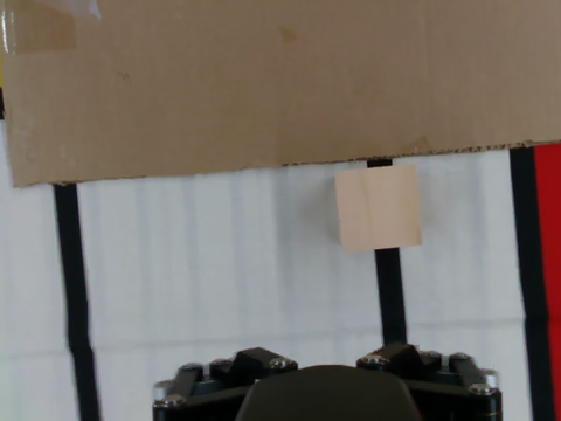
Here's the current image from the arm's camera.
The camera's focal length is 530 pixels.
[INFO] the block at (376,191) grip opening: 60 mm.
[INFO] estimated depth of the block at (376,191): 389 mm.
